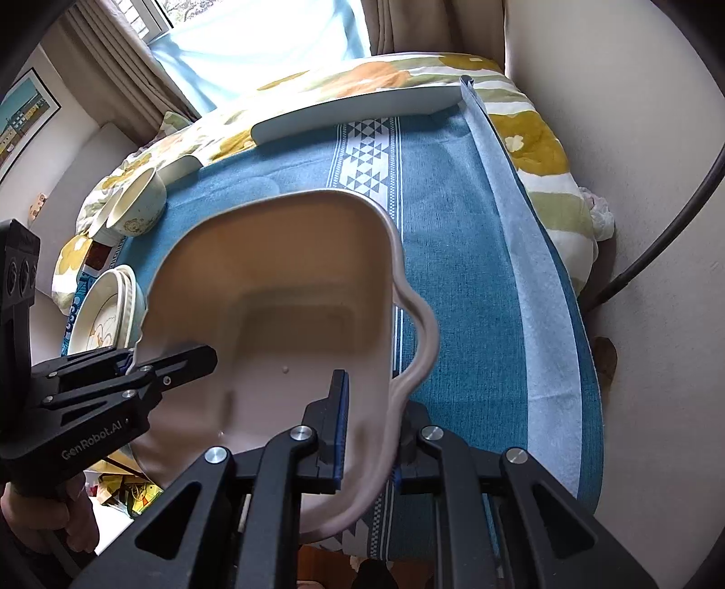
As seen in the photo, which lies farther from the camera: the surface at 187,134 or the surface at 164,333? The surface at 187,134
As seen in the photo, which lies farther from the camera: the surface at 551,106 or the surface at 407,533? The surface at 551,106
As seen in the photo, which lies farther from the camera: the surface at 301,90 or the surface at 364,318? The surface at 301,90
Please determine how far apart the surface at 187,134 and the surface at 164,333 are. 128.5 cm
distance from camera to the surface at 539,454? 11.2 cm
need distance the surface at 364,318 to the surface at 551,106 94.8 cm
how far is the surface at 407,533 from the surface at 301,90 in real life 111.1 cm
